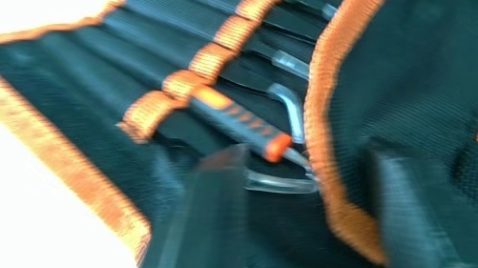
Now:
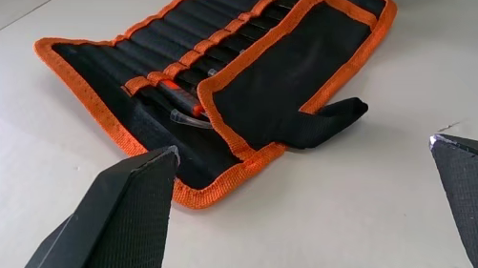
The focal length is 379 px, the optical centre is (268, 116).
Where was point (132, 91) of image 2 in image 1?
[141, 129]
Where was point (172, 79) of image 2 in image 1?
[212, 84]
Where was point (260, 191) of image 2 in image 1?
out of view
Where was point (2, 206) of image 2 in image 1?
out of view
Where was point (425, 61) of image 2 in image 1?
out of view
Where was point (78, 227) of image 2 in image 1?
on the gripper
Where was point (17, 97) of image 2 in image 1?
out of view
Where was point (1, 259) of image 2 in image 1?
out of view
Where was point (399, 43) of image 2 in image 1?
out of view
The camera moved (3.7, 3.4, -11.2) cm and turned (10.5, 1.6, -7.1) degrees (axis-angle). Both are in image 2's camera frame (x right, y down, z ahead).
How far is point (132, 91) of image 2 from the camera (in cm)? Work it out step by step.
Same point in image 1: (141, 129)
Lens distortion: small
With the camera's turn undone = (141, 129) rotated by (-10.5, -1.6, 7.1) degrees = (121, 183)
Shift in y = 183 − 91 = 92 px
Pixels from centre = 183 − 116 = 67 px
Depth = (focal length × move down − pixels from centre × move ahead) / shift = (379 × 3.4 − 67 × (-11.2)) / 92 = (1288.6 − (-750.4)) / 92 = 2039 / 92 = 22.2 cm
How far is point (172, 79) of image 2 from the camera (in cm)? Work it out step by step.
Same point in image 1: (212, 84)
Lens distortion: small
With the camera's turn undone = (212, 84) rotated by (-10.5, -1.6, 7.1) degrees = (201, 146)
Shift in y = 146 − 79 = 67 px
Pixels from centre = 146 − 116 = 30 px
Depth = (focal length × move down − pixels from centre × move ahead) / shift = (379 × 3.4 − 30 × (-11.2)) / 67 = (1288.6 − (-336)) / 67 = 1624.6 / 67 = 24.2 cm
